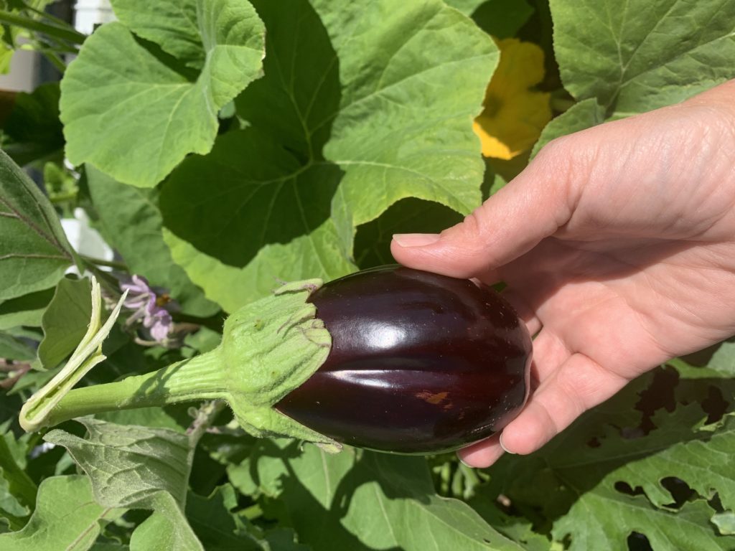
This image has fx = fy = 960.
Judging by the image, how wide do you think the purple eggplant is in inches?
2.9 inches
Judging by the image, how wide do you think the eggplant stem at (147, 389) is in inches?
0.5 inches
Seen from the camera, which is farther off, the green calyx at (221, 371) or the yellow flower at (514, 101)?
the yellow flower
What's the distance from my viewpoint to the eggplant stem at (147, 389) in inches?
14.5 inches
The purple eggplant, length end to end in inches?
4.1 inches
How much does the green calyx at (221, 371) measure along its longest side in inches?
4.8 inches
